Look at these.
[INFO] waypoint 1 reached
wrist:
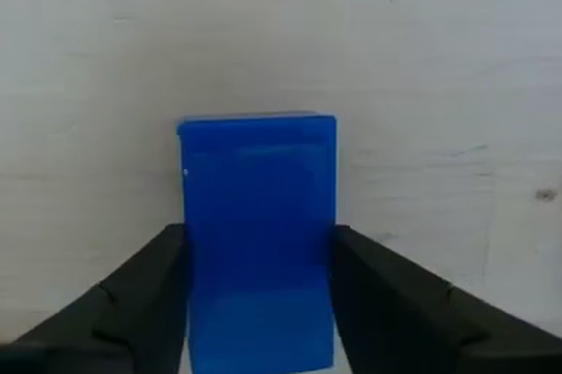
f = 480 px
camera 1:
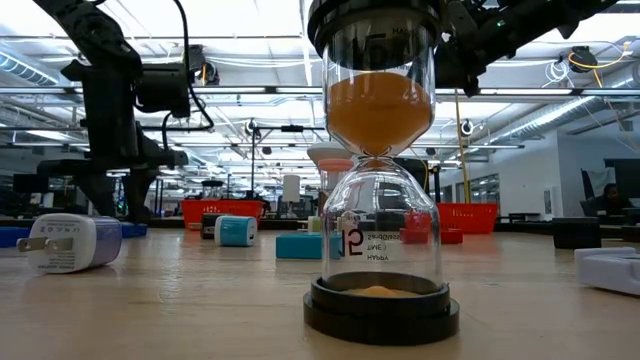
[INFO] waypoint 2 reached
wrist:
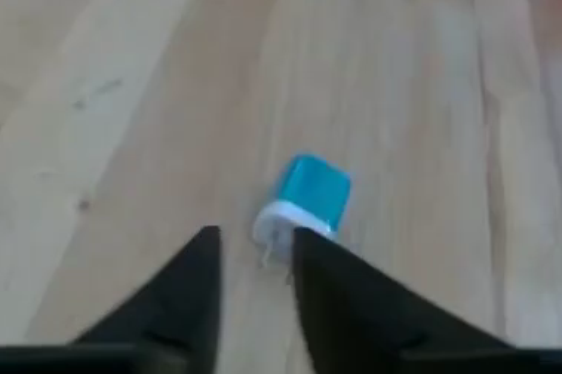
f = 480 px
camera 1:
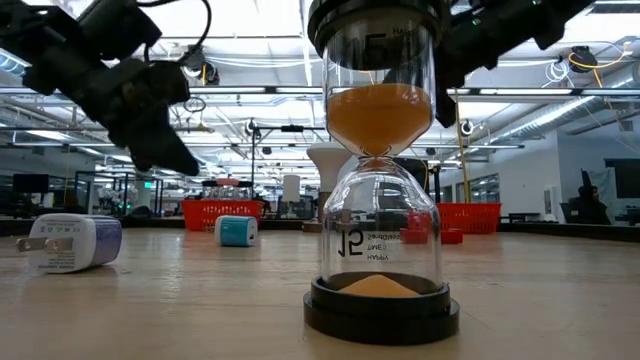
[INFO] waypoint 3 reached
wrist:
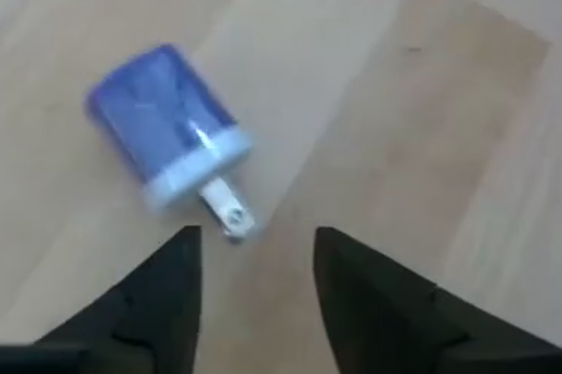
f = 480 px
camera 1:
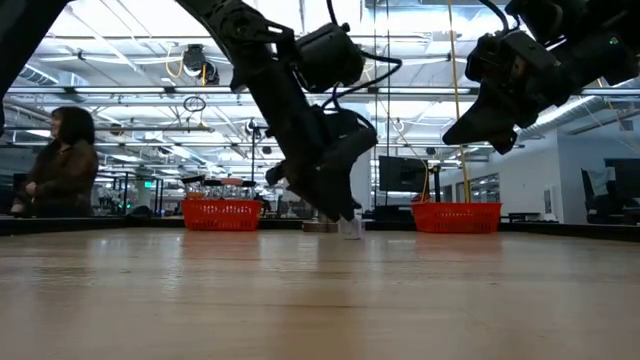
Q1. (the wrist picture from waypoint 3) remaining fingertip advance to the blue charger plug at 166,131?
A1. 0.9 cm

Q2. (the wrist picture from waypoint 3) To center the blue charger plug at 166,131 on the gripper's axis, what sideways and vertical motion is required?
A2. left by 2.0 cm; up by 2.4 cm

